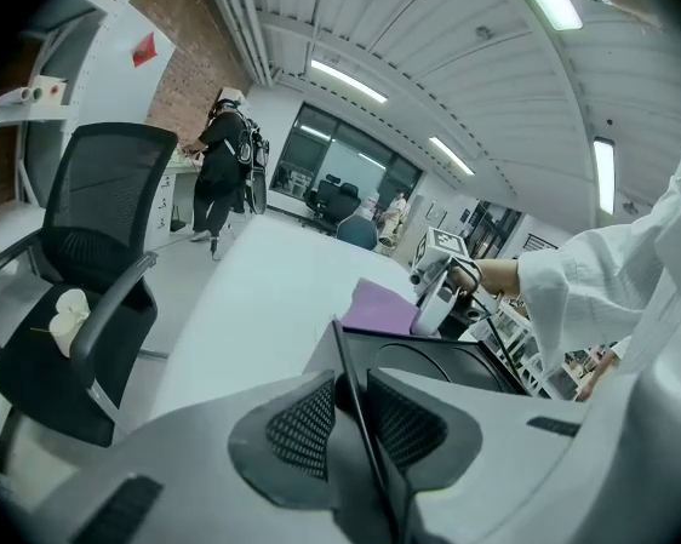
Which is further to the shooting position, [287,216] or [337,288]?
[287,216]

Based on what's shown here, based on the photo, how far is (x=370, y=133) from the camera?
3.948 metres

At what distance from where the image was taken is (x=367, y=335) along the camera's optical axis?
0.459 ft

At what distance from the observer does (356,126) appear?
383.7 cm

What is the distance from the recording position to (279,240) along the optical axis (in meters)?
0.488

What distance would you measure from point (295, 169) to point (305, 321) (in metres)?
4.653

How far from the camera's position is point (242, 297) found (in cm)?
25.8

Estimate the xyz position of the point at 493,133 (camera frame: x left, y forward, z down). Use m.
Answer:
(-2.296, 1.899, -2.173)

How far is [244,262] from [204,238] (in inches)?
80.15

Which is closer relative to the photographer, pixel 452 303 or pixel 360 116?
pixel 452 303

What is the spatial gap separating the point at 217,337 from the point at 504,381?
0.336m

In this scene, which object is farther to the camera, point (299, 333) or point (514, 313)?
point (514, 313)

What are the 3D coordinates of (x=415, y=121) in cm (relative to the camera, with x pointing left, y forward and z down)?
(-144.3, 294.8, -305.2)

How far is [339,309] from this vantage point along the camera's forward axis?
334 millimetres

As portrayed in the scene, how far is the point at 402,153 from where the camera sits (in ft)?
13.915

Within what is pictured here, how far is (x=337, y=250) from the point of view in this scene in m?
0.616

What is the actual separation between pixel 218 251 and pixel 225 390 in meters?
2.042
